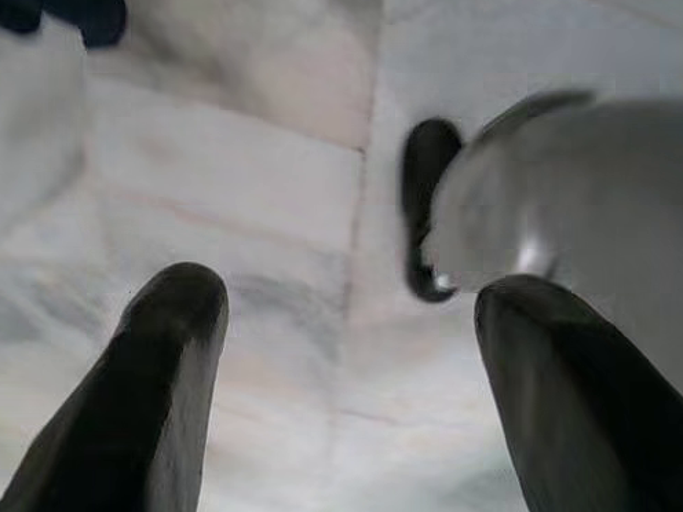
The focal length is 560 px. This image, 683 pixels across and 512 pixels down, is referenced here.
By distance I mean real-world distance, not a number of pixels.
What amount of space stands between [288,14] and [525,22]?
0.228 meters

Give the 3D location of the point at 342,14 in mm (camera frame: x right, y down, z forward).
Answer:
(1, -236, 552)

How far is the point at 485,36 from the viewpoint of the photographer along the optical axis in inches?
21.69

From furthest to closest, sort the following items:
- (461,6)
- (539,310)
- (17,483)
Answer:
(461,6) > (539,310) > (17,483)

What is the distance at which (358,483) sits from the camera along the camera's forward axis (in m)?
0.657

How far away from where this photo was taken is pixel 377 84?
22.18 inches

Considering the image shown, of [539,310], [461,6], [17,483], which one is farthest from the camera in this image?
[461,6]

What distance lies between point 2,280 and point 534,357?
688 millimetres

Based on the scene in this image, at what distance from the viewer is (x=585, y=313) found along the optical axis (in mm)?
87

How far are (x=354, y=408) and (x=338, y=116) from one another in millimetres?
323

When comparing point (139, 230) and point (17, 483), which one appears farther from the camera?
point (139, 230)

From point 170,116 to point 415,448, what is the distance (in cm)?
45.6

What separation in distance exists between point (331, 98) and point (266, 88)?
0.066 metres

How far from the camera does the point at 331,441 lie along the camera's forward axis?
64.8cm

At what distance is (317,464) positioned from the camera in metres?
0.654

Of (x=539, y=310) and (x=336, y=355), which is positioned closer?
(x=539, y=310)

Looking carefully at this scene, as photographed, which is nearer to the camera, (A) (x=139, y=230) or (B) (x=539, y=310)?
(B) (x=539, y=310)

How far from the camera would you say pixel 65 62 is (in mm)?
570

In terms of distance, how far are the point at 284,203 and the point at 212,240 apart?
0.088 metres

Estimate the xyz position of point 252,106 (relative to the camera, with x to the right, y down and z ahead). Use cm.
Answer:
(-9.0, -15.2, 57.1)

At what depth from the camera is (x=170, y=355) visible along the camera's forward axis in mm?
67

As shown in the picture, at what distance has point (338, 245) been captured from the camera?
598 mm

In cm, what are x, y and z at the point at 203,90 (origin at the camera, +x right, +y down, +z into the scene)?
(-14.1, -16.9, 56.9)
